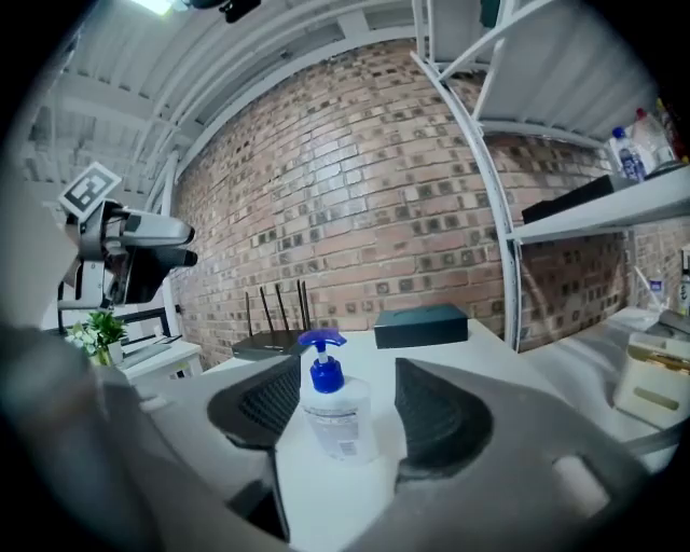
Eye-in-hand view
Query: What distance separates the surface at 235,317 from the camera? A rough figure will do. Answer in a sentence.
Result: Along the camera's viewing axis, the surface at 235,317 is 82 centimeters out.
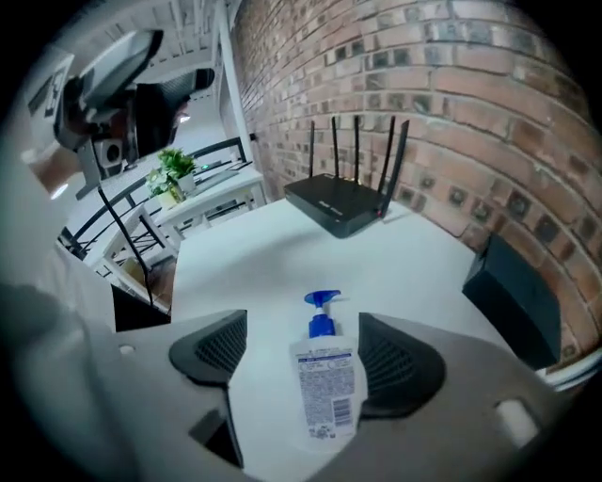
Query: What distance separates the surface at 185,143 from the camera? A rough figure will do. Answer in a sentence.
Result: Along the camera's viewing axis, the surface at 185,143 is 295 centimeters out.
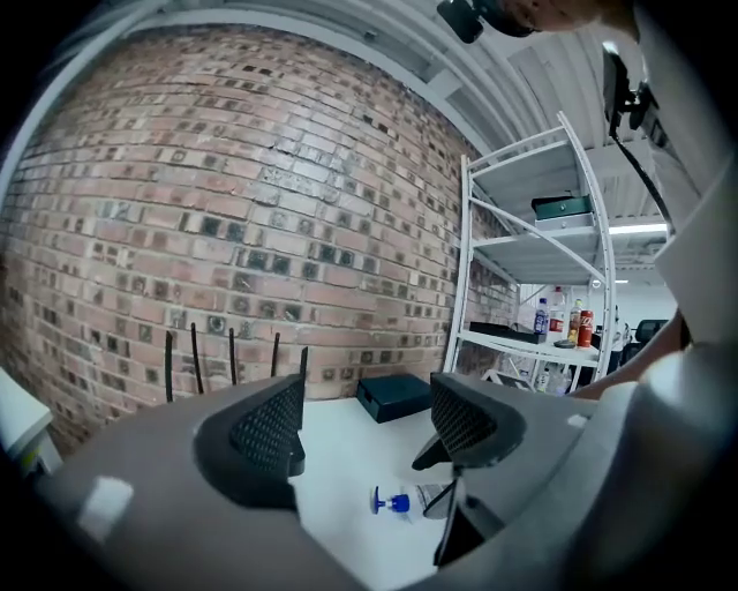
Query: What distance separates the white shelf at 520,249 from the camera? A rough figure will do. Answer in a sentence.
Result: Along the camera's viewing axis, the white shelf at 520,249 is 63 centimeters out.
